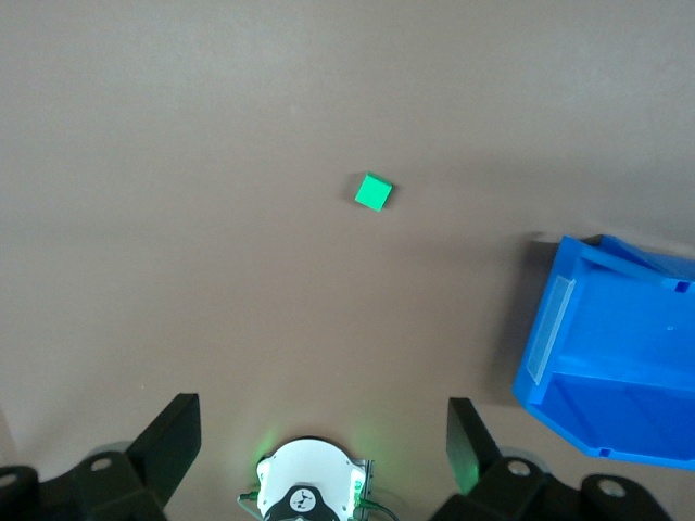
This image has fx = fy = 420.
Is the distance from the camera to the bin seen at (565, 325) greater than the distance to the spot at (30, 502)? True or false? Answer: true
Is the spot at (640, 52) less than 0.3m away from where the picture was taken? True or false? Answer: false
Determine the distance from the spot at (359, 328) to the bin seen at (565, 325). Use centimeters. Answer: It comes to 27.8cm.
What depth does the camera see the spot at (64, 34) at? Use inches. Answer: Roughly 20.3in.
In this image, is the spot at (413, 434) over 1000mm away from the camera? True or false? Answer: false
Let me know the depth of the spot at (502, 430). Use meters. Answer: Somewhere near 0.682m.
